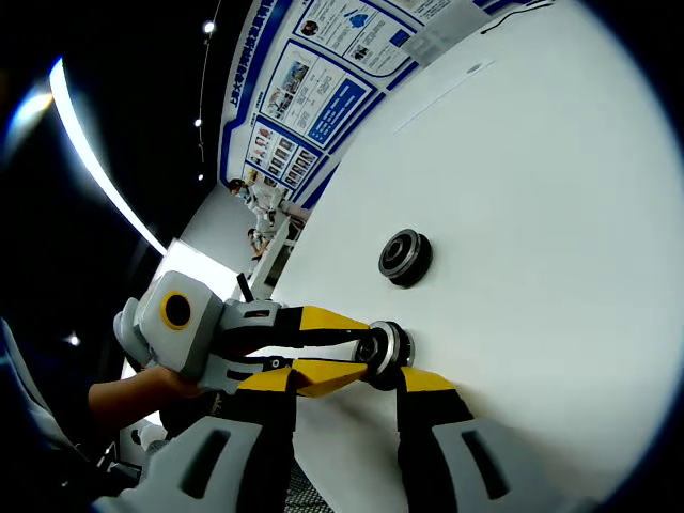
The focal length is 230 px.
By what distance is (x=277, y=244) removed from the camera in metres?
1.955

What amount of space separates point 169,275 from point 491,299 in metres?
0.212

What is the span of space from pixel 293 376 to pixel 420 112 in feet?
1.567

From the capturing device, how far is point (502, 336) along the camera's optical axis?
83 millimetres

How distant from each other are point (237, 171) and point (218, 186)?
84.1 centimetres

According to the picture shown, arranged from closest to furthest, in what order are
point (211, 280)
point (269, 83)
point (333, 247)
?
point (333, 247) < point (269, 83) < point (211, 280)

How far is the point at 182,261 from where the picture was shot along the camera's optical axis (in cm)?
331.7

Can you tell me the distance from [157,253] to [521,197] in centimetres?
454.0

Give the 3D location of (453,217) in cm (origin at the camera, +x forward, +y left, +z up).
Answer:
(15.6, -8.2, 3.6)

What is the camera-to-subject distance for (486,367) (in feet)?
0.269

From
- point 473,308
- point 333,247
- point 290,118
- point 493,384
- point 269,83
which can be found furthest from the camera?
point 290,118

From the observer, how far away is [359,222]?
12.79 inches

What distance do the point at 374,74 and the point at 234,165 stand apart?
2739 millimetres

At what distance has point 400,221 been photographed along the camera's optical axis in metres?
0.224

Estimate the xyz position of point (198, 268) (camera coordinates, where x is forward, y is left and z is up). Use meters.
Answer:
(3.441, 2.663, -0.070)

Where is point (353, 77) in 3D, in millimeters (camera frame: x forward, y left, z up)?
(1608, -67, 1793)

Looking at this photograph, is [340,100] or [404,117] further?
[340,100]

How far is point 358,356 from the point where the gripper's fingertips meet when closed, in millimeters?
14

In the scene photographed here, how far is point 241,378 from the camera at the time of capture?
13.0cm

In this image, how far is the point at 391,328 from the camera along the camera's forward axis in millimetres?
130

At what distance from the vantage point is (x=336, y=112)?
6.727 feet

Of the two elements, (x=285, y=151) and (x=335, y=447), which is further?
(x=285, y=151)

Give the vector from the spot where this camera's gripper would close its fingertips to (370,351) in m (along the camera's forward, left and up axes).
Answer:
(0.006, -0.011, 0.009)

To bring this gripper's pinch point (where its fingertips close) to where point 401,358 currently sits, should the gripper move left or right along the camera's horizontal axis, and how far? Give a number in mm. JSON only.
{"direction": "right", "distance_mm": 27}

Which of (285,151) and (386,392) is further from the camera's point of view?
(285,151)

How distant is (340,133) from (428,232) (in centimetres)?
259.6

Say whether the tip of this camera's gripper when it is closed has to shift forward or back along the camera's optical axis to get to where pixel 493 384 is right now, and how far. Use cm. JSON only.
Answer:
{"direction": "back", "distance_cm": 5.1}
